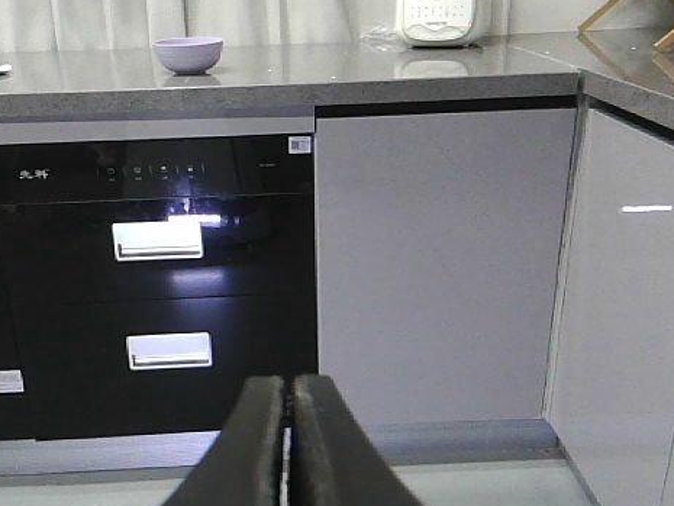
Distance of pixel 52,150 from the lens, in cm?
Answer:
124.2 cm
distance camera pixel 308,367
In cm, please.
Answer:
145.8 cm
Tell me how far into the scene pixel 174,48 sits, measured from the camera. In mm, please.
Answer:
1286 mm
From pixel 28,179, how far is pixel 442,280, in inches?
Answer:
30.8 in
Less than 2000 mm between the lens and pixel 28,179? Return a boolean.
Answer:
True
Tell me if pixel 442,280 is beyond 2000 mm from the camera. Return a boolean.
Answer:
False
